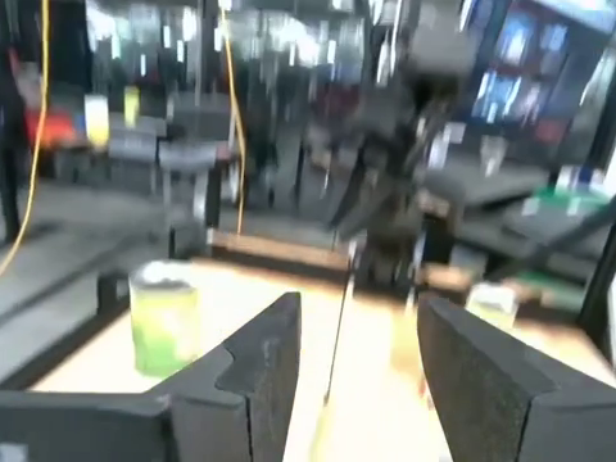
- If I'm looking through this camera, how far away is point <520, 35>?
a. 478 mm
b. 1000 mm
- b.
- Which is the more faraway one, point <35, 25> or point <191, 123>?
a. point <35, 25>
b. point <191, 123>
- a.
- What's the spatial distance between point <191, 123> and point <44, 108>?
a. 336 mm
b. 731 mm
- b.
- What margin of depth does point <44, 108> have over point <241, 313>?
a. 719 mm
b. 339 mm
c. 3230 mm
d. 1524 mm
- d.
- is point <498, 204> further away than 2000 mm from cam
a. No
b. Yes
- a.
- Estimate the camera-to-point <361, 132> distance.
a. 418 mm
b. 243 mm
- a.
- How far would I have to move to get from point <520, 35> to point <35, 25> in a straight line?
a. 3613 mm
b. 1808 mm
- a.
